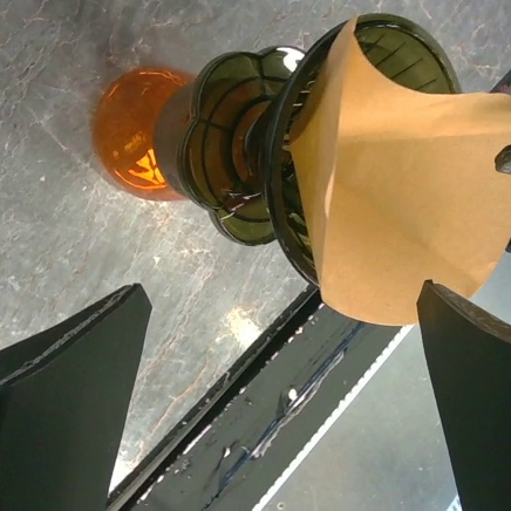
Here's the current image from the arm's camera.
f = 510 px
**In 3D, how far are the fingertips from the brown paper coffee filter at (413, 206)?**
~2.3 in

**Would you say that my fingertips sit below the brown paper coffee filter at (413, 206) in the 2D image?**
yes

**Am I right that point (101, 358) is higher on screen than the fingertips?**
no

